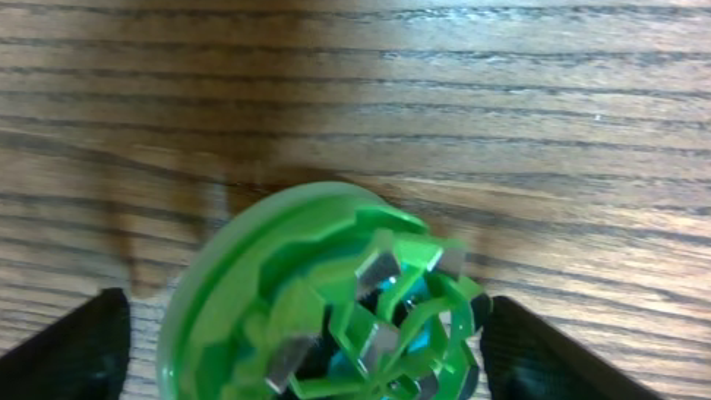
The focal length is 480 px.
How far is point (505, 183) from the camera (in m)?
0.09
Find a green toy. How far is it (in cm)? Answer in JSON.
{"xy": [328, 309], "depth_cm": 7.6}
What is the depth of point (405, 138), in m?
0.09
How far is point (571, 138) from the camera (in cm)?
9.0
